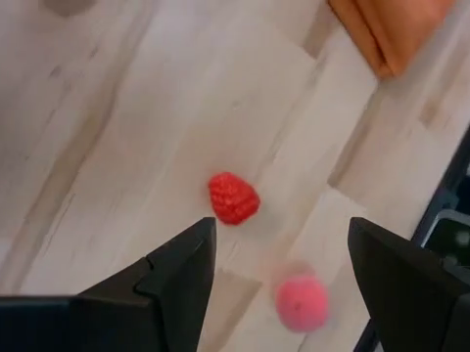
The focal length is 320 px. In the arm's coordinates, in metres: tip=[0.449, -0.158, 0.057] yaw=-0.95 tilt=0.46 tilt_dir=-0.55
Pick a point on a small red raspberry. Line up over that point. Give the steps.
Small red raspberry: at (234, 197)
Where the gripper would land: (238, 201)
Offset right in the picture ~ -0.002 m
Offset up in the picture ~ 0.003 m
Picture right, in the arm's axes = (cos(yaw), sin(yaw)) = (cos(-0.95), sin(-0.95)) = (0.582, -0.813)
Picture up, in the arm's axes = (-sin(yaw), cos(yaw)) = (0.813, 0.582)
Move = offset right * picture right + offset up * picture up = -0.002 * (0.582, -0.813) + 0.003 * (0.813, 0.582) = (0.001, 0.003) m
Goal = tip + move = (0.449, -0.158) + (0.001, 0.003) = (0.450, -0.155) m
Length of the move = sqrt(0.001**2 + 0.003**2) = 0.003 m
Lined up before the move (within 0.02 m)? 0.003 < 0.02, so yes
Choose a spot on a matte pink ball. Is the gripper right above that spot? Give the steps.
Matte pink ball: at (302, 301)
Where the gripper would land: (238, 201)
Offset right in the picture ~ 0.037 m
Offset up in the picture ~ -0.062 m
Picture right, in the arm's axes = (cos(yaw), sin(yaw)) = (cos(-0.95), sin(-0.95)) = (0.582, -0.813)
Picture up, in the arm's axes = (-sin(yaw), cos(yaw)) = (0.813, 0.582)
Move = offset right * picture right + offset up * picture up = 0.037 * (0.582, -0.813) + (-0.062) * (0.813, 0.582) = (-0.029, -0.066) m
Goal = tip + move = (0.449, -0.158) + (-0.029, -0.066) = (0.420, -0.224) m
Length of the move = sqrt((-0.029)**2 + (-0.066)**2) = 0.072 m
Lined up (within 0.02 m)? 0.072 >= 0.02, so no
